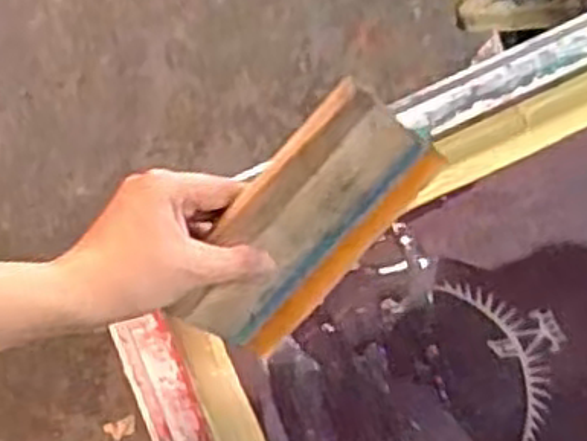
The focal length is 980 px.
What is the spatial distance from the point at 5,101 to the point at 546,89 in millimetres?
1114

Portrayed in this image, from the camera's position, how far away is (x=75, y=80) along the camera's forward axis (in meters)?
1.514

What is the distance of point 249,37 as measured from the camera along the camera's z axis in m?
1.514

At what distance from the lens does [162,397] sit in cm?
67.4

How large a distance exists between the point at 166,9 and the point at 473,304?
105.7 centimetres

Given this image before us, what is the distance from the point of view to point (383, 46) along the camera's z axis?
59.08 inches

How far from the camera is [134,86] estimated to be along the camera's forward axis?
150.5 cm

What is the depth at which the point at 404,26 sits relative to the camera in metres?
1.502

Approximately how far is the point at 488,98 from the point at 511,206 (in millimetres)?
81

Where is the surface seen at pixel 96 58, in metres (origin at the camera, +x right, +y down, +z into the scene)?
(-0.303, -0.248, 1.513)

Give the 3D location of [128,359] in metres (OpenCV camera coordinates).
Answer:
(-0.117, 0.099, 0.690)

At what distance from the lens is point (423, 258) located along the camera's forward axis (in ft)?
2.358

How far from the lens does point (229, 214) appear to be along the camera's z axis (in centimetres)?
58.5

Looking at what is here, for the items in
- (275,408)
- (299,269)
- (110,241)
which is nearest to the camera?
(110,241)

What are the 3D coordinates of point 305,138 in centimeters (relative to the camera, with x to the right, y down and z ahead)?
(0.7, -4.7, 56.8)

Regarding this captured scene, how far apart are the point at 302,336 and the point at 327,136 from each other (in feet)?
0.628

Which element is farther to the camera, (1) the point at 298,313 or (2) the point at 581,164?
(2) the point at 581,164

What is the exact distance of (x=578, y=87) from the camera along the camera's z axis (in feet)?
2.432

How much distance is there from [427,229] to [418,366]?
105 mm

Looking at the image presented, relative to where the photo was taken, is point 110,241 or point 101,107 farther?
point 101,107

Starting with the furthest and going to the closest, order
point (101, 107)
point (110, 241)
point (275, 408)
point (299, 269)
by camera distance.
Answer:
1. point (101, 107)
2. point (275, 408)
3. point (299, 269)
4. point (110, 241)

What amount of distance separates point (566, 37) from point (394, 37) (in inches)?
30.67

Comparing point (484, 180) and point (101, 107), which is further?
point (101, 107)
